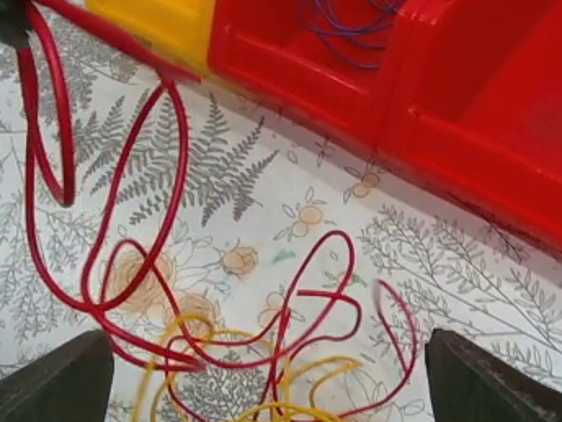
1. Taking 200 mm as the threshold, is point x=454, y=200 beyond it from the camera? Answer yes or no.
Yes.
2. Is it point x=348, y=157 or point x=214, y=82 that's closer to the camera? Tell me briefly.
That would be point x=348, y=157.
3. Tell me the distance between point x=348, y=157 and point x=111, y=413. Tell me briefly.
It comes to 181 mm.
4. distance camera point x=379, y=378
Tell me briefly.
284 mm.
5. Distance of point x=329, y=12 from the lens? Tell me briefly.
402 mm, roughly.
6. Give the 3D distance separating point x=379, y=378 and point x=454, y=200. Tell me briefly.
Estimated: 99 mm.
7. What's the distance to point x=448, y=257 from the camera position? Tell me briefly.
The camera is 308 mm from point x=448, y=257.
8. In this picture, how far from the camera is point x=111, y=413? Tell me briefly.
307 mm.
